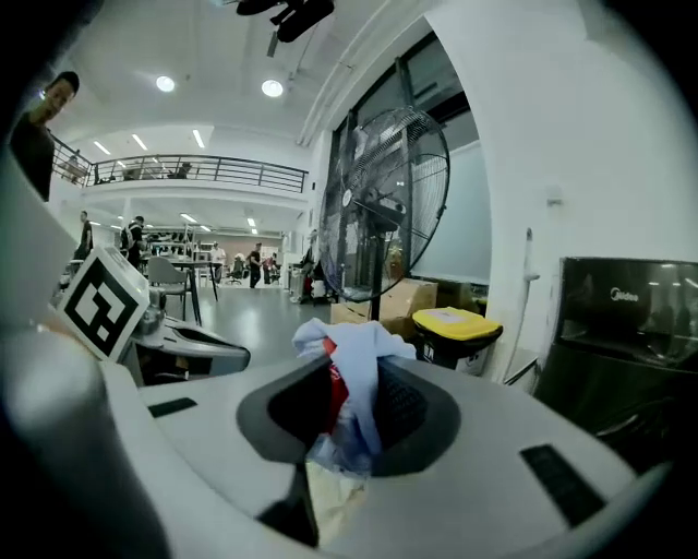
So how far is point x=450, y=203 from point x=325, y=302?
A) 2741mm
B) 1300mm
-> A
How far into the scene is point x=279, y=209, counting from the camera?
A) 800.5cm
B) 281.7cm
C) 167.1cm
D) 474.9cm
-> D
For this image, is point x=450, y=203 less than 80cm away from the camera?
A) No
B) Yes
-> A
